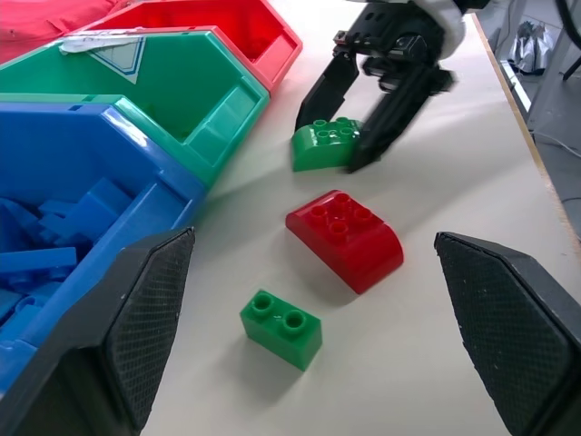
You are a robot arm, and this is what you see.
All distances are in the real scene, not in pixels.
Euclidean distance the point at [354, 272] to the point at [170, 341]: 110mm
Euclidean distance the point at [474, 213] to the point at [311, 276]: 102mm
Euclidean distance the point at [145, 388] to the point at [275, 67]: 299mm
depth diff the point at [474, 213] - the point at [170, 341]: 123mm
